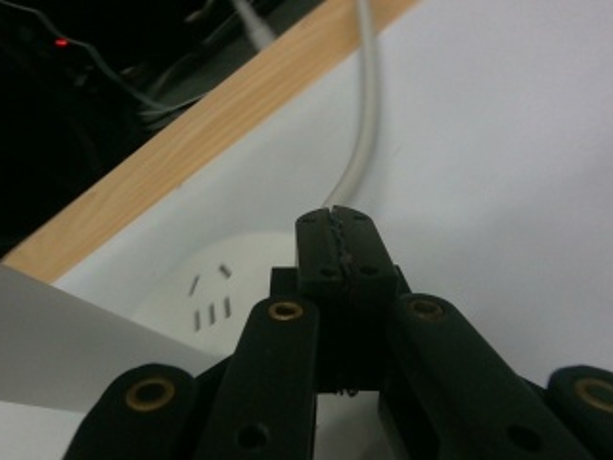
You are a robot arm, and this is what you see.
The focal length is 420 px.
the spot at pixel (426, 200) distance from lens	160mm
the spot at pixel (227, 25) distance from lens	1606mm
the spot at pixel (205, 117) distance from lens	296mm
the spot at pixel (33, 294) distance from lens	73mm
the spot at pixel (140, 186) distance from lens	293mm
